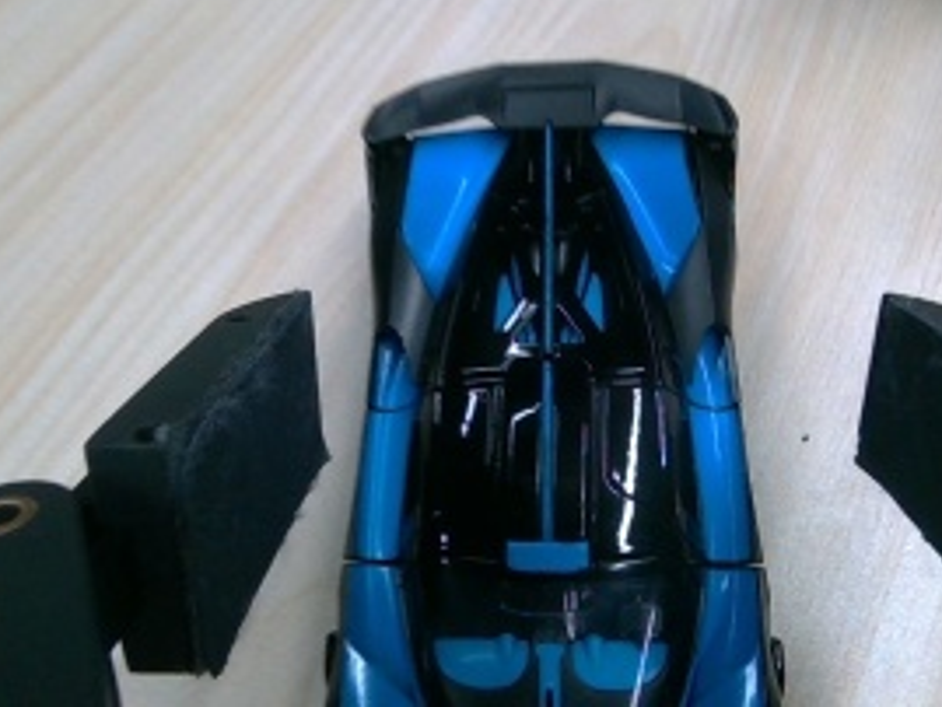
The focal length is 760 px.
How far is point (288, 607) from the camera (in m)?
0.137
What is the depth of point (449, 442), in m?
0.121
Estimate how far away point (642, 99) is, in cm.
14.1
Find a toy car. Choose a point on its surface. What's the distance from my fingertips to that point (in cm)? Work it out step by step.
Where the fingertips would meet: at (590, 337), depth ≈ 11.4 cm
Toy car: at (555, 582), depth ≈ 11.2 cm
Ahead = object depth - fingertip depth = 11.2 - 11.4 = -0.2 cm
Right of the fingertips ≈ -0.5 cm
Down from the fingertips ≈ 3.6 cm
Straight-line distance = √(ahead² + right² + down²) = √((-0.2)² + (-0.5)² + 3.6²) = 3.6 cm
